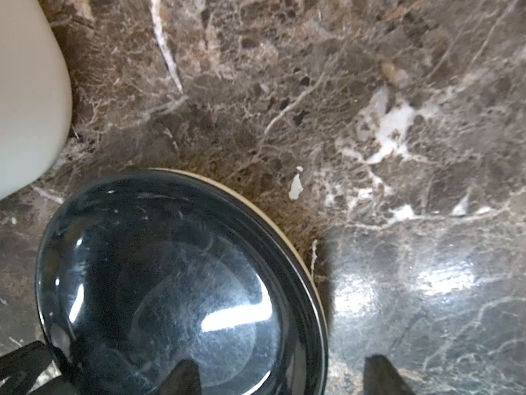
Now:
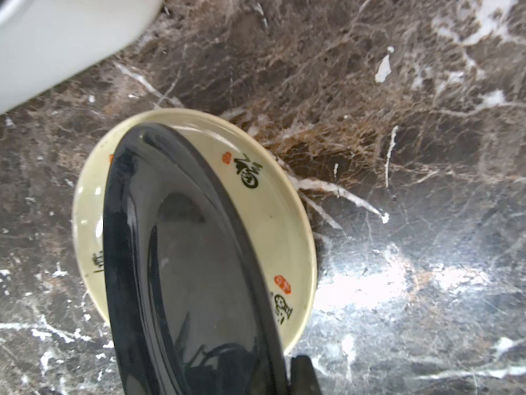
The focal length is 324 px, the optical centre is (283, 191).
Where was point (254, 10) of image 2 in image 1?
[163, 134]
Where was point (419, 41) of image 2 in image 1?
[325, 161]
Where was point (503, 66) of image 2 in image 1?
[408, 183]
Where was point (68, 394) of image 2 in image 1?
out of view
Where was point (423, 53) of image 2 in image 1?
[331, 171]
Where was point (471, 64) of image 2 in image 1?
[378, 181]
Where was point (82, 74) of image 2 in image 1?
[1, 197]
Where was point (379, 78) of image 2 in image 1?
[292, 196]
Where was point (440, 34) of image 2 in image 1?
[345, 154]
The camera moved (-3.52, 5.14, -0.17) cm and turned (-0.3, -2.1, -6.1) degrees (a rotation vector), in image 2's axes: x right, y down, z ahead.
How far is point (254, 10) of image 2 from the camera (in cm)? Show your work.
In image 1: (163, 134)
Lens distortion: small, but non-square pixels can throw off triangulation
Estimated depth ≈ 16.0 cm
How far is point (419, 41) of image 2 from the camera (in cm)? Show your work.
In image 1: (325, 161)
Lens distortion: small, but non-square pixels can throw off triangulation
Estimated depth ≈ 14.4 cm
